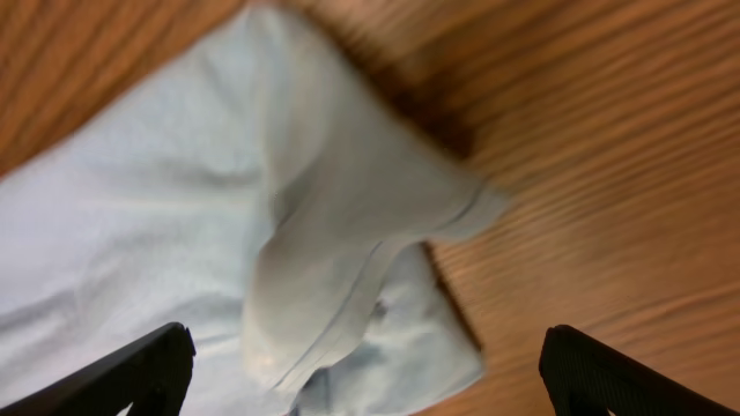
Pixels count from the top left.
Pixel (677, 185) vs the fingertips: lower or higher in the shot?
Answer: Higher
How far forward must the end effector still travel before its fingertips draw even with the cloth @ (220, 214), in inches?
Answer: 3.8 in
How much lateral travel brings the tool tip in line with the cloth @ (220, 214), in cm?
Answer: Left: 7.4 cm
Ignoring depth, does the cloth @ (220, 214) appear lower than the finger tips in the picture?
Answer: No
